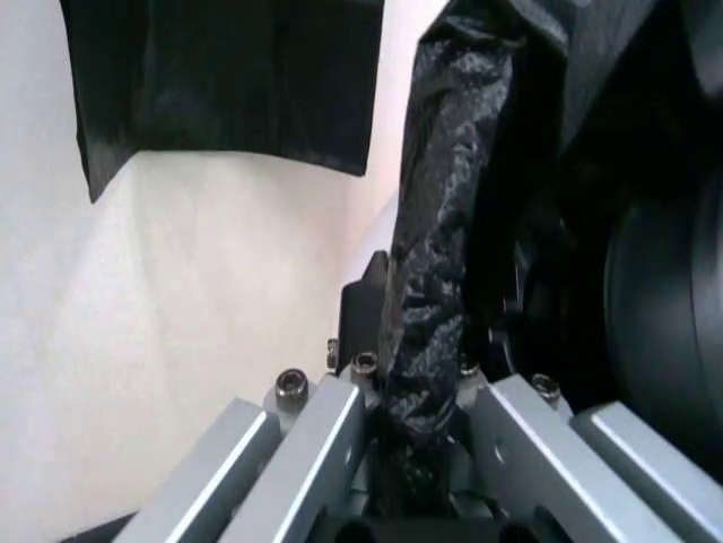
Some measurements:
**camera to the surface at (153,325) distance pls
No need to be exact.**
0.40 metres.

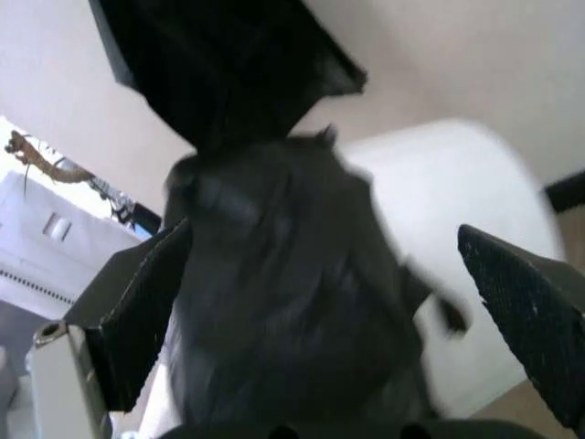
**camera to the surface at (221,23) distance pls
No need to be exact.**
0.37 metres.

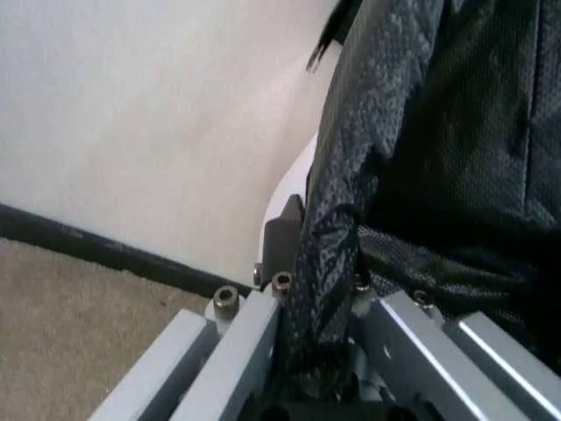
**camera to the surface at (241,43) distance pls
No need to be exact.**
0.31 metres.

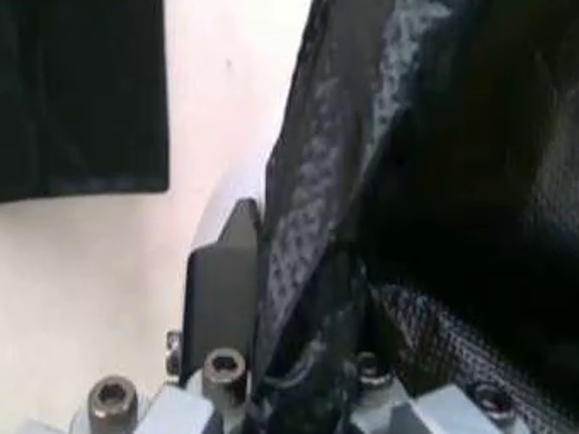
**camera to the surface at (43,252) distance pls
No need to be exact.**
0.40 metres.

